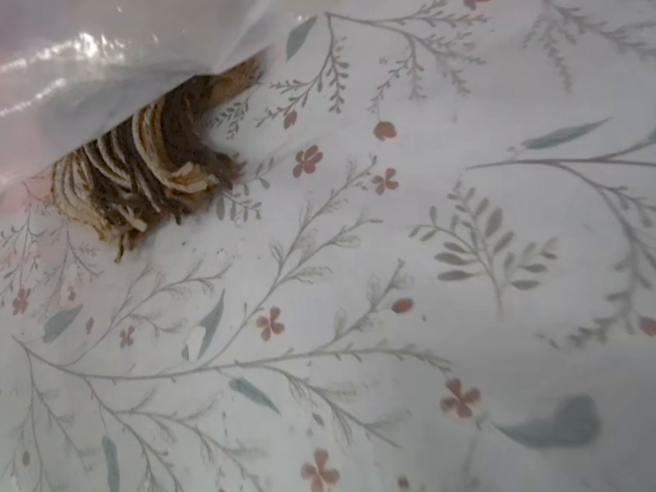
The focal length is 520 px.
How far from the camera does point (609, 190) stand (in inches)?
7.55

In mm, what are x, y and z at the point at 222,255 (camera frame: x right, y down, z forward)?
(-54, 5, 257)

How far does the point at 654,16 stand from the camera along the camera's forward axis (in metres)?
0.22

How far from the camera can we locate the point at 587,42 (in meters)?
0.22

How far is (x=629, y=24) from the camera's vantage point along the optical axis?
0.22m

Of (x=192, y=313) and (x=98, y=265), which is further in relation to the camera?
(x=98, y=265)

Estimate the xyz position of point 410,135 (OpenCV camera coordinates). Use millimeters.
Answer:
(34, -44, 240)

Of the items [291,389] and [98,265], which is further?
[98,265]

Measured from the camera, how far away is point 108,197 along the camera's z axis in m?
0.27

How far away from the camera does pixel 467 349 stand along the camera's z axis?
18.6cm

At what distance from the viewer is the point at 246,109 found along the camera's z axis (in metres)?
0.31

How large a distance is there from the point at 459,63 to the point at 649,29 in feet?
0.22

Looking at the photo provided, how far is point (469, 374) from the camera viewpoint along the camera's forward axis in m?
0.18

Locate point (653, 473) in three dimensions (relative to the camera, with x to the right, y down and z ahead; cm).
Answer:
(8.7, 5.8, 15.0)

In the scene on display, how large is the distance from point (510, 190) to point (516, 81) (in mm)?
50

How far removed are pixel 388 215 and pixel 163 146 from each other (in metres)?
0.12

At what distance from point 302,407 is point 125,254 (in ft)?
0.51

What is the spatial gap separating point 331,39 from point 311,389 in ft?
0.62

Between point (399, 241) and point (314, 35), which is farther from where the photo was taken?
point (314, 35)

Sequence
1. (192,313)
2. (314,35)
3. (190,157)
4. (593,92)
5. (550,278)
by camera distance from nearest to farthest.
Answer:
(550,278) < (593,92) < (192,313) < (190,157) < (314,35)

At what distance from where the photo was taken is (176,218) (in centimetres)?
28.1

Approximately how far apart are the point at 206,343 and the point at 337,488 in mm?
90

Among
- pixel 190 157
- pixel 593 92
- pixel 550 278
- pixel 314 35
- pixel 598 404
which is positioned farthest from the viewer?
pixel 314 35
